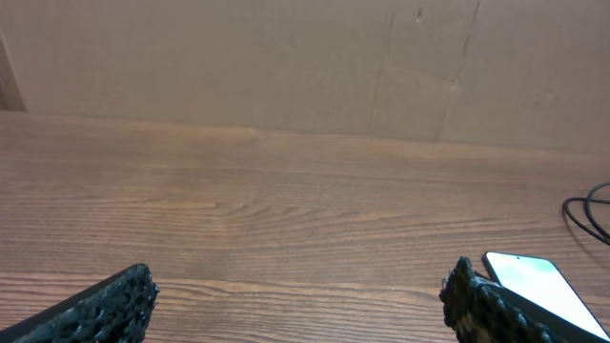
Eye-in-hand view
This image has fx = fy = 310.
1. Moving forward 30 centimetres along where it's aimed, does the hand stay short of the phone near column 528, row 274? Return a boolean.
false
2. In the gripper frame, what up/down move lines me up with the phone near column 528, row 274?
16.7 centimetres down
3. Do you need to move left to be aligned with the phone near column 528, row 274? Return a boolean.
false
